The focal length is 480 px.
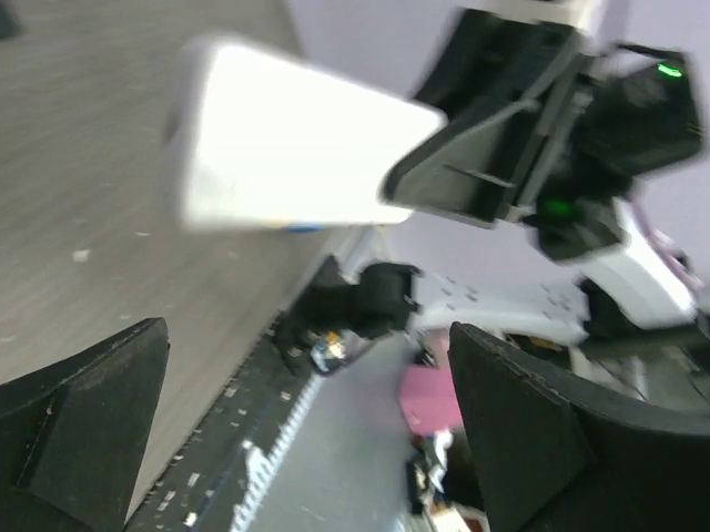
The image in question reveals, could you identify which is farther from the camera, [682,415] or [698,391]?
[698,391]

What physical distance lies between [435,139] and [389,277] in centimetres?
37.4

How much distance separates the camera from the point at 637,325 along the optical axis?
522mm

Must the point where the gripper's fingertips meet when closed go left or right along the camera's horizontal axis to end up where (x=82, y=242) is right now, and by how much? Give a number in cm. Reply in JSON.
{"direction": "left", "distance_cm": 19.8}

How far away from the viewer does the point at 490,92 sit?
227 mm

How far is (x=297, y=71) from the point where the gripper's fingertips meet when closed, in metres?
0.08

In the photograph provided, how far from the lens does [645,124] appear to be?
286mm

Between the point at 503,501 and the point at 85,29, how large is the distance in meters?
0.45

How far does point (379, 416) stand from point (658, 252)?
0.51 meters

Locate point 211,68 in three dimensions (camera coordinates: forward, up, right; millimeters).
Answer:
(125, 53, -39)

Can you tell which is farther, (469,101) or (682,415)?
(469,101)

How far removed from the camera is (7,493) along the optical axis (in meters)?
0.07

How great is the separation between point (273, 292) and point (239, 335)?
84 mm

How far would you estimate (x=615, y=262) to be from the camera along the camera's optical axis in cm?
42.0

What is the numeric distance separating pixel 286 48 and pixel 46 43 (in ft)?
1.28

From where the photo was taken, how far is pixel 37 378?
0.09 m

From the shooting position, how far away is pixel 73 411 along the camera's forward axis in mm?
86

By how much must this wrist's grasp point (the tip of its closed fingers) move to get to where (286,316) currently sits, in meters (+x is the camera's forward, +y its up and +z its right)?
(0.448, -0.044, -0.071)

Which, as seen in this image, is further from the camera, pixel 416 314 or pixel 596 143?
pixel 416 314

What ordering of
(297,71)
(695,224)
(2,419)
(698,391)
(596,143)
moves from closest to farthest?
(2,419), (297,71), (596,143), (695,224), (698,391)

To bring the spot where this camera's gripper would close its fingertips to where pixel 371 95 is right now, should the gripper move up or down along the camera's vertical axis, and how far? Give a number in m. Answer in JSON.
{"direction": "up", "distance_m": 0.083}

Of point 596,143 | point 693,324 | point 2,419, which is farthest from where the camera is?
point 693,324

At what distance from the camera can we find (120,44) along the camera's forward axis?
16.26 inches

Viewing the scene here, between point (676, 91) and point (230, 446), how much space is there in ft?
1.51

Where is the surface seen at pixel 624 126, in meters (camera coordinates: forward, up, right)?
(0.292, 0.081, 0.156)

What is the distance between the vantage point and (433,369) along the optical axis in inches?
35.89

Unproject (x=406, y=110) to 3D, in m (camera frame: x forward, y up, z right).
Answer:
(0.199, 0.064, 0.021)
